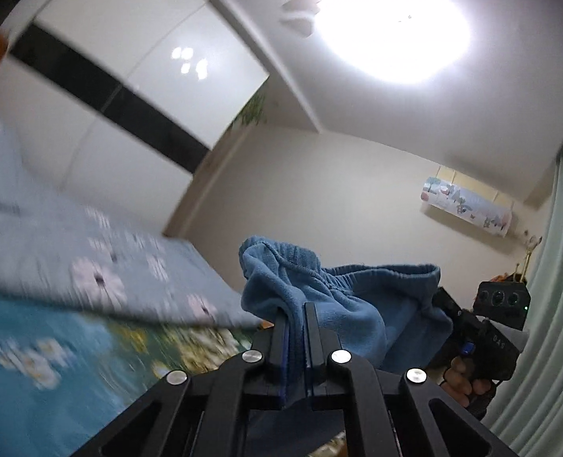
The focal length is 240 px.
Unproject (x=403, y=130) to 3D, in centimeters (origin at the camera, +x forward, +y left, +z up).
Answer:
(221.8, -127.6, 106.9)

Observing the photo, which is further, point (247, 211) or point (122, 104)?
point (247, 211)

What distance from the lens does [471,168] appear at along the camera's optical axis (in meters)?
1.970

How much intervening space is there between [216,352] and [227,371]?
88.9 cm

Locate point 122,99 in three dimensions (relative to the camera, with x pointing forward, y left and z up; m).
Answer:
(1.295, 1.138, 0.938)

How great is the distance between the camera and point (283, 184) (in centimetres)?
303.0

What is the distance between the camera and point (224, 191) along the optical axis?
11.287ft

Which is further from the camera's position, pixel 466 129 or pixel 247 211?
pixel 247 211

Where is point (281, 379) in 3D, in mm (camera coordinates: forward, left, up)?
(69, 1, -49)

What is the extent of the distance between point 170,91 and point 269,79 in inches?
51.67

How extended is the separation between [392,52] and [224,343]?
216.6 centimetres

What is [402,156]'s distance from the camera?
2.549 meters

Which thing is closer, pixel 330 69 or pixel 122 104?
pixel 122 104

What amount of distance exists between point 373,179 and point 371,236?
2.277ft

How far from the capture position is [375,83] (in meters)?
1.818

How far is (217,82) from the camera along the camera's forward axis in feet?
5.853

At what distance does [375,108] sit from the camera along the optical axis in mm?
2170

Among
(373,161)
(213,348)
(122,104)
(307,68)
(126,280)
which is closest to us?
(126,280)

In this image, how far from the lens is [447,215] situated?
2.110 meters

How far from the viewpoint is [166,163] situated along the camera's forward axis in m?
1.812

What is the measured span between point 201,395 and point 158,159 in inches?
80.36

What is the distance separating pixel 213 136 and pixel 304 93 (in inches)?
49.29

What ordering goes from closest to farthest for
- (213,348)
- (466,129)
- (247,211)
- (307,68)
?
(213,348), (466,129), (307,68), (247,211)
